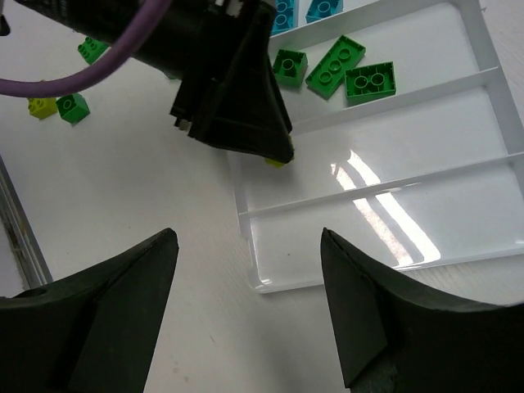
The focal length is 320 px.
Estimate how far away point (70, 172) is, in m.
0.45
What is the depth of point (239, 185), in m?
0.36
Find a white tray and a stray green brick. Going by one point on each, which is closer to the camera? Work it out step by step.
White tray: at (413, 173), depth ≈ 31.5 cm
Stray green brick: at (346, 52), depth ≈ 34.7 cm
Comparison: 31.5 < 34.7
Answer: white tray
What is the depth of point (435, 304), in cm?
6.7
